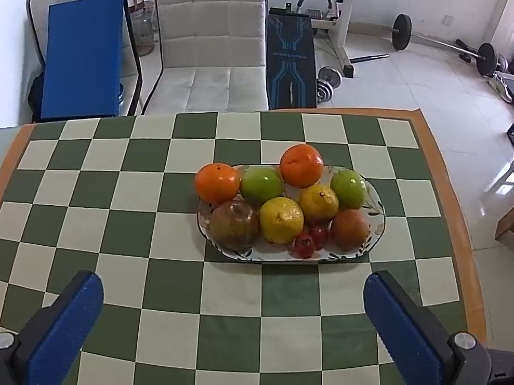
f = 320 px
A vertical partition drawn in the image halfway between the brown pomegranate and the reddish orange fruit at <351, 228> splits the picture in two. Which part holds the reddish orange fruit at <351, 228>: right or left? right
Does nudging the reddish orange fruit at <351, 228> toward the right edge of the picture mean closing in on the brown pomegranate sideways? no
